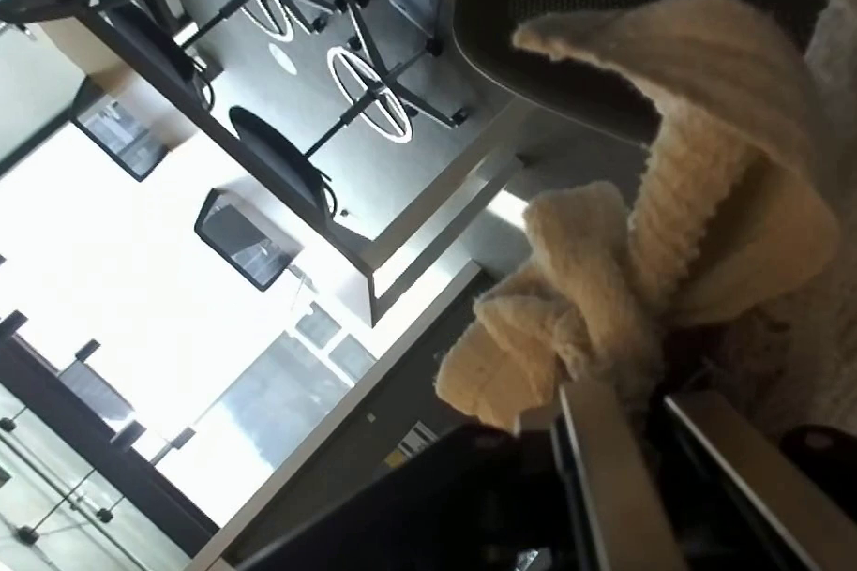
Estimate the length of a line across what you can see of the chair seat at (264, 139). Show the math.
Real span ≈ 50.4 cm
Edge pixels: (231, 108), (325, 198)
Span in the image = sqrt((325 - 231)^2 + (198 - 108)^2) = 130 px
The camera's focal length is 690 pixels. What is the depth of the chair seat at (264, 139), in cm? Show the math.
Distance = focal length * real span / span in the image = 690 * 50.4 / 130 = 267.5 cm
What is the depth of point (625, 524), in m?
0.091
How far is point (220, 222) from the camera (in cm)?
284.1
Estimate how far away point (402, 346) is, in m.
4.208
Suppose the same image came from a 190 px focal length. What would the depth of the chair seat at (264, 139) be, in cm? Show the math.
Distance = focal length * real span / span in the image = 190 * 50.4 / 130 = 73.7 cm
